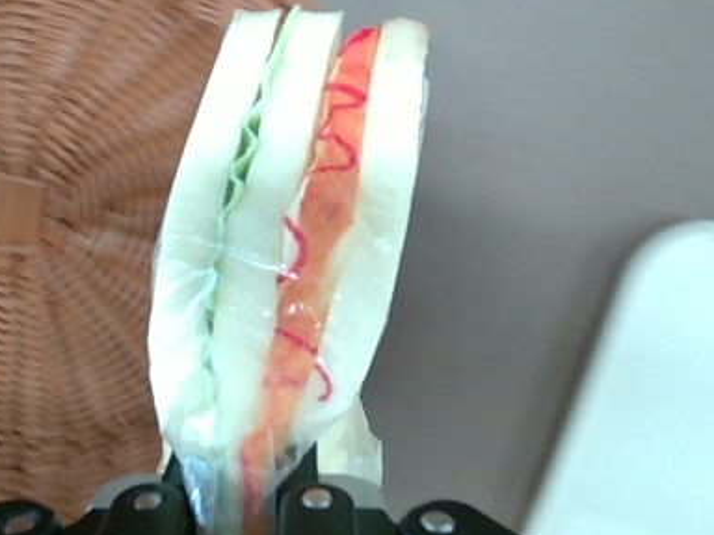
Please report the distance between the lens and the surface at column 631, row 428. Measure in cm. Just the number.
33.4
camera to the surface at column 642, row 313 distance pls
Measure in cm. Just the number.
32.0
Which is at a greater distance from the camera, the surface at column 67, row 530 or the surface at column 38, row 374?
surface at column 38, row 374
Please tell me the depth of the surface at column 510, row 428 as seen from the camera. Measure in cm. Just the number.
33.5
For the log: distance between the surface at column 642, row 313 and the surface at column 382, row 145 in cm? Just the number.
21.7
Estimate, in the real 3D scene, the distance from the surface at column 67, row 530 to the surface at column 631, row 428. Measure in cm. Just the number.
27.6
